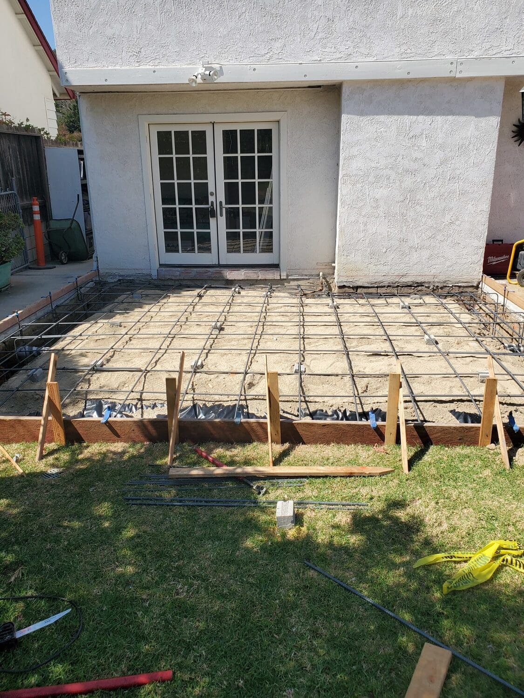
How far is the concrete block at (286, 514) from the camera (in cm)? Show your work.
Edges: (285, 500), (285, 528)
Real size ≈ 17.2 cm
Size in the image = 528 − 500 = 28 px
Focal length ≈ 560 px
Distance = focal length × real size / size in the image = 560 × 17.2 / 28 = 344.0 cm
